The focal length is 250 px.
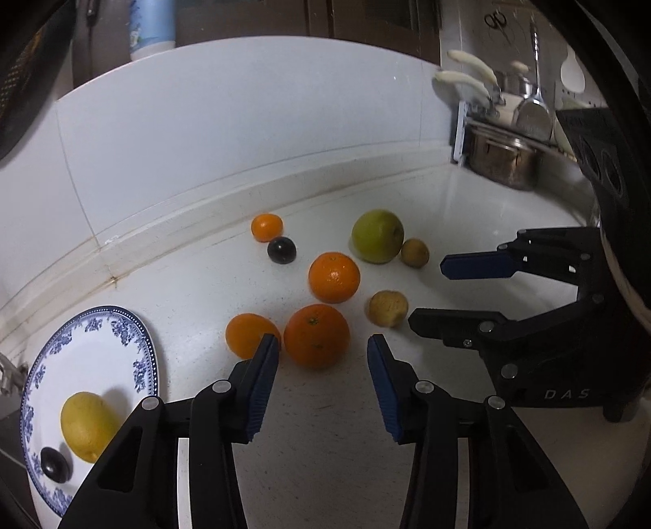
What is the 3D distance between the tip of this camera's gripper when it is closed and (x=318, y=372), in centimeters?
3.5

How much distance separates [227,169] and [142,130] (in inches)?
4.83

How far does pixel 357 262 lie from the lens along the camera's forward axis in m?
0.237

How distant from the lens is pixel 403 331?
6.80 inches

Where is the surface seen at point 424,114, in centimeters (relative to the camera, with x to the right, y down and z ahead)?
(20.9, -33.3, 40.4)

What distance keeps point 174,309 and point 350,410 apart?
6.83 inches

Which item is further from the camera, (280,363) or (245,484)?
(280,363)

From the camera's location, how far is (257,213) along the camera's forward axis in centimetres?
31.8

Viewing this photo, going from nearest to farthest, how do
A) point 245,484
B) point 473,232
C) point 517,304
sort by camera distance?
point 245,484
point 517,304
point 473,232

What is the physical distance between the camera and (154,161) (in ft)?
0.705

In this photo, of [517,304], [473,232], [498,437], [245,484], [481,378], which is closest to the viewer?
[498,437]

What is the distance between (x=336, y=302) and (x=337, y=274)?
26 mm

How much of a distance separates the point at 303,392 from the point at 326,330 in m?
0.042

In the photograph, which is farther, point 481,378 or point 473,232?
point 473,232

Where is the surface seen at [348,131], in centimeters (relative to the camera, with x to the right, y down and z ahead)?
(4.1, -22.7, 34.3)

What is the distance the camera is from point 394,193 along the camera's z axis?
363 mm

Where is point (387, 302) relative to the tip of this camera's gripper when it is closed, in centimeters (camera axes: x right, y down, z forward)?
(4.5, -1.7, 3.6)

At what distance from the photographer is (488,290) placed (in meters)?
0.197

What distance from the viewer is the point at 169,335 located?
17.6 centimetres

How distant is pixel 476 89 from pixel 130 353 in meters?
0.697

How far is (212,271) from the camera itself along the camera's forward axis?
0.780 ft

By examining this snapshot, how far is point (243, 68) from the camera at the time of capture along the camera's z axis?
0.683 feet

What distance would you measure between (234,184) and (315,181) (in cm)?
11.9

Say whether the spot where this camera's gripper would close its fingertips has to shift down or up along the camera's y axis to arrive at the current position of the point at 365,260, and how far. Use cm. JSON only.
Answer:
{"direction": "up", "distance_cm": 5.0}

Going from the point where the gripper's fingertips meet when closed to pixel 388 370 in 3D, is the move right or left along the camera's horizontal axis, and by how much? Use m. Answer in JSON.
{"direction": "right", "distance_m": 0.025}

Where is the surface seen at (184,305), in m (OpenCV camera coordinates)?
(-0.125, 0.027, 0.202)

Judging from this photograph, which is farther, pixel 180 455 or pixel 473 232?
pixel 473 232
